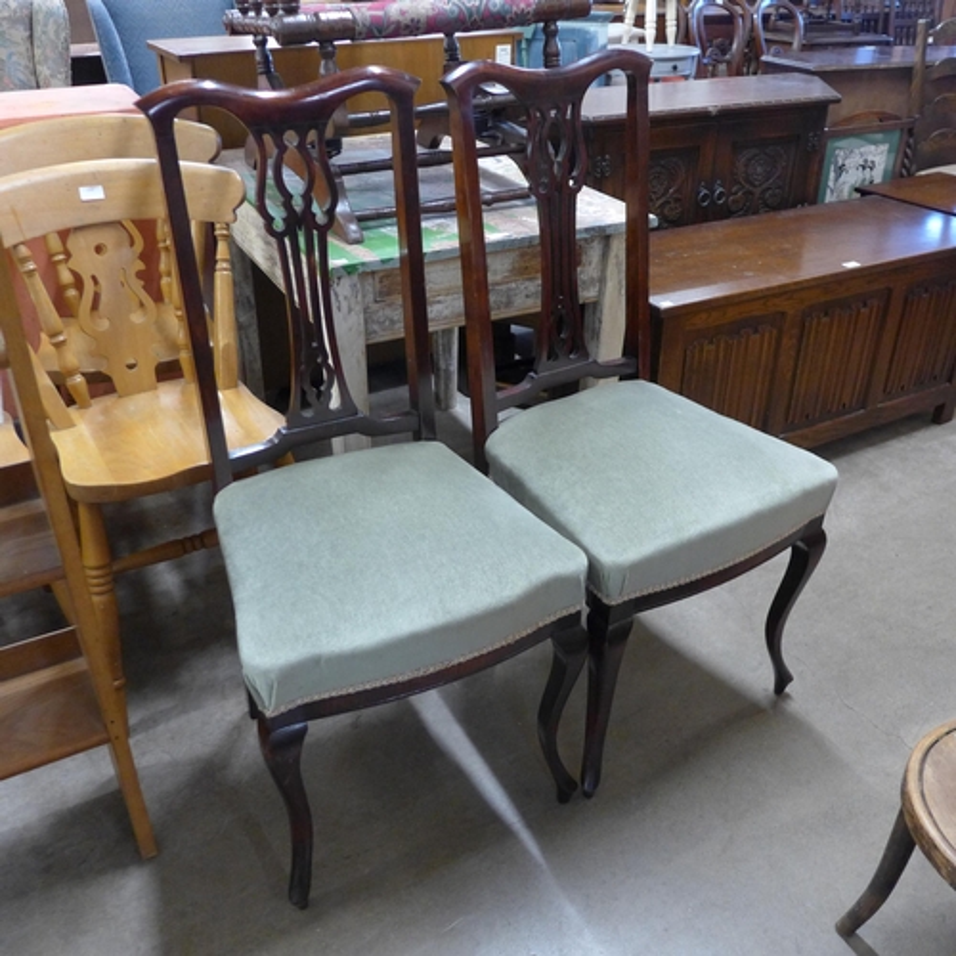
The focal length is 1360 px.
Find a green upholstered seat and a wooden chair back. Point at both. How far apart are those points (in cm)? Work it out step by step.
Green upholstered seat: pixel (383, 572), depth ≈ 163.2 cm
Wooden chair back: pixel (557, 224), depth ≈ 193.0 cm
Offset across the image ≈ 52.3 cm
Depth offset = 193.0 − 163.2 = 29.8 cm
Straight-line distance = √(offset across the image² + depth offset²) = √(52.3² + 29.8²) = 60.2 cm
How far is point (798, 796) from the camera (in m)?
1.887
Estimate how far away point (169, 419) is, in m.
2.039
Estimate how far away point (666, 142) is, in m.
2.608
